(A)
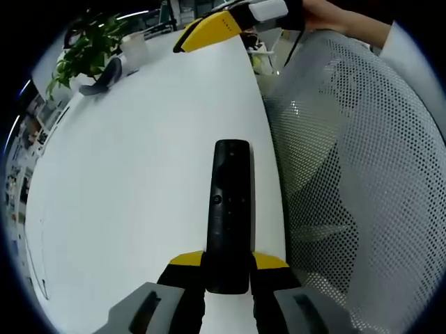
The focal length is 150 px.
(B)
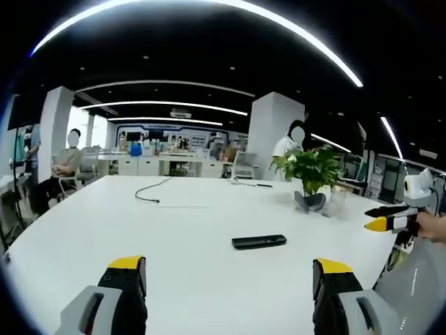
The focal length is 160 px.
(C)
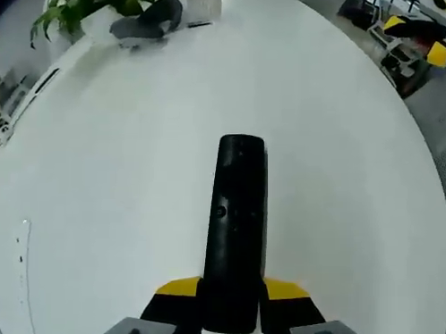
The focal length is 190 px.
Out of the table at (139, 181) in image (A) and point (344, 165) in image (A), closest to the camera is point (344, 165) in image (A).
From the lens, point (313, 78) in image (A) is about 136 millimetres away.
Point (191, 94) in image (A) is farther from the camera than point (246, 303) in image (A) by 112 millimetres.
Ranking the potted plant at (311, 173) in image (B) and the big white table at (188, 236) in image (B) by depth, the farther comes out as the potted plant.
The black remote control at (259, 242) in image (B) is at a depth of 348 millimetres.
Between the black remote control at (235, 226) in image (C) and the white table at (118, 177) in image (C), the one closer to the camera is the black remote control.
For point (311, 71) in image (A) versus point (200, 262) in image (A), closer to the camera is point (200, 262) in image (A).
